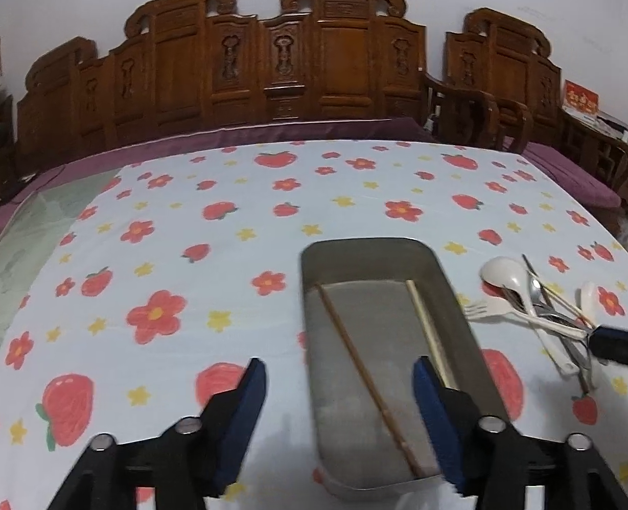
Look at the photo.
<question>Does the spot at <457, 123> appear deeper in the image than the spot at <281, 32>? Answer yes or no.</question>
<answer>no</answer>
<question>I'd like the distance from the camera to the spot at <308, 251>. (Unit: inches) Roughly is fine. Use a full sentence.</question>
<answer>Relative to the camera, the spot at <308, 251> sits at a depth of 11 inches.</answer>
<question>distance camera the spot at <471, 151>
(Unit: inches) Roughly is fine. Use a full sentence.</question>
<answer>The camera sees the spot at <471, 151> at a depth of 26 inches.</answer>
<question>closer to camera: the spot at <471, 506> or the spot at <445, 235>? Use a full sentence.</question>
<answer>Comparing the spot at <471, 506> and the spot at <445, 235>, the smaller distance from the camera belongs to the spot at <471, 506>.</answer>
<question>I'm checking: the spot at <106, 278> further than 30 inches from the camera? Answer yes or no.</question>
<answer>no</answer>
<question>Please give distance of the spot at <281, 32> from the spot at <471, 151>. (Unit: inches) Roughly is fine. Use a full sentence.</question>
<answer>The segment joining the spot at <281, 32> and the spot at <471, 151> has a length of 37 inches.</answer>
